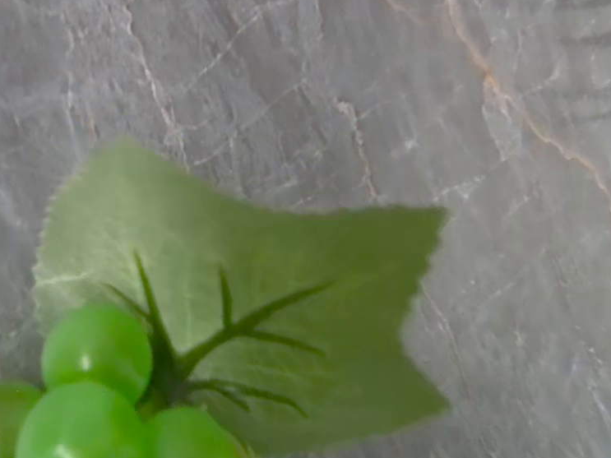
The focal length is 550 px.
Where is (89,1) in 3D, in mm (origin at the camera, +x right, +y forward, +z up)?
(-48, 115, 47)

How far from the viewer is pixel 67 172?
108mm

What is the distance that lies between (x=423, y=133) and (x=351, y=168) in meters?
0.033

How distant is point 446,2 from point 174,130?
0.111 metres

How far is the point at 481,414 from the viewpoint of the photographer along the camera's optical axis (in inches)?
7.37

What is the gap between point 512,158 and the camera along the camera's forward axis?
0.690 feet

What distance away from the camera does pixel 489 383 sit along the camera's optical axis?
191 mm

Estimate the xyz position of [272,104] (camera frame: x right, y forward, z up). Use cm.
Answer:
(-1.0, 14.6, 3.0)

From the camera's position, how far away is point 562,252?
0.224 meters

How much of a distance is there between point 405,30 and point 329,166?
0.053 meters

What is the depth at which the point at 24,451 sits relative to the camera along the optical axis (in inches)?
2.70

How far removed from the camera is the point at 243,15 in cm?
14.2

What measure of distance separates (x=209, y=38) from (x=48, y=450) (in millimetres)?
99

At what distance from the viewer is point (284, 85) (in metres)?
0.148

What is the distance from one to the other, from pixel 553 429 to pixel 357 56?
137mm

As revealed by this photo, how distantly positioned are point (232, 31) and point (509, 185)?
0.114 metres

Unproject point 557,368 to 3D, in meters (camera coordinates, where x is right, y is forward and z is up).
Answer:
(0.083, 0.215, -0.046)

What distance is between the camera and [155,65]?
12.4cm
